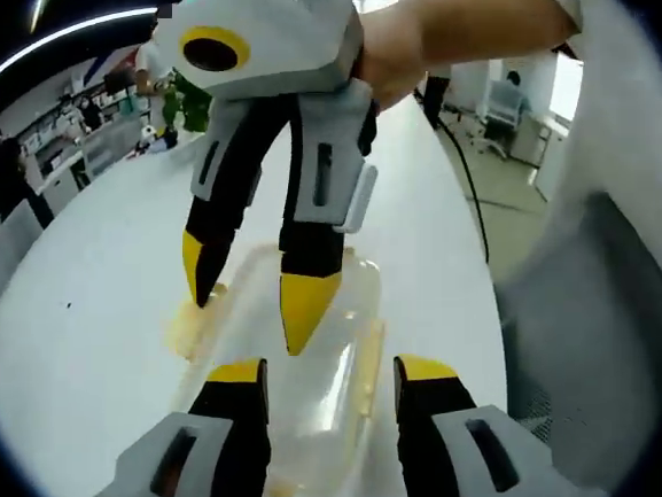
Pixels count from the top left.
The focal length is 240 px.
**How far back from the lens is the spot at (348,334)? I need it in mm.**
216 millimeters

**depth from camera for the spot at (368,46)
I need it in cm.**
8.7 centimeters

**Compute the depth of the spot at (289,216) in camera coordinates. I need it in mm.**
104 millimeters

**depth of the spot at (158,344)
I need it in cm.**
19.6 centimeters

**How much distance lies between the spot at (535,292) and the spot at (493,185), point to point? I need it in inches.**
94.2 inches

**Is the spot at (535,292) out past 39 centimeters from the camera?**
no

